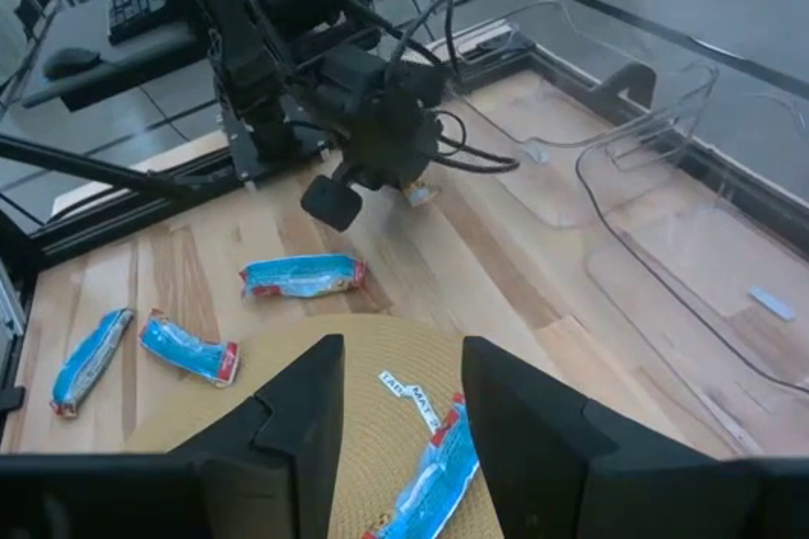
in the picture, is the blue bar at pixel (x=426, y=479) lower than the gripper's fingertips Yes
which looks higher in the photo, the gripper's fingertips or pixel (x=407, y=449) The gripper's fingertips
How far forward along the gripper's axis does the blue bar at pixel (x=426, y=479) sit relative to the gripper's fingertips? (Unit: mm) 164 millimeters
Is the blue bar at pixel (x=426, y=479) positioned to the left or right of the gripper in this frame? Right
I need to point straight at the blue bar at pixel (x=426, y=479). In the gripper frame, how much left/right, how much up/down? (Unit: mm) Right: 35 millimeters; down: 193 millimeters
